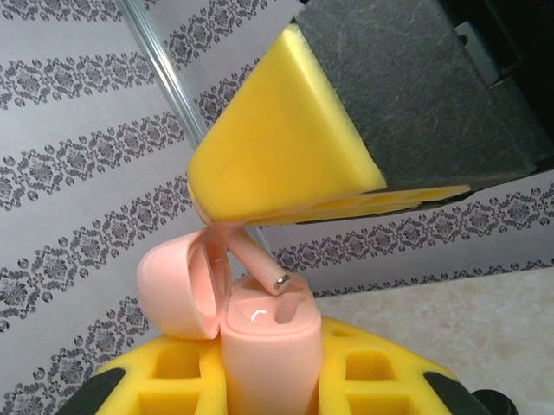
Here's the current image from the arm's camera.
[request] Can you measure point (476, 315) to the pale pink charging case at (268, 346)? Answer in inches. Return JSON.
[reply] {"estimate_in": 22.0}
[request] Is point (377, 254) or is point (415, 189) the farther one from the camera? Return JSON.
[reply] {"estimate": "point (377, 254)"}
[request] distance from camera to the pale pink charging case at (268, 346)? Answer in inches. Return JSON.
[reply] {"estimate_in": 2.3}
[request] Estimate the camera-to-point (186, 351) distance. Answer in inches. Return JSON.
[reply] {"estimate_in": 2.8}
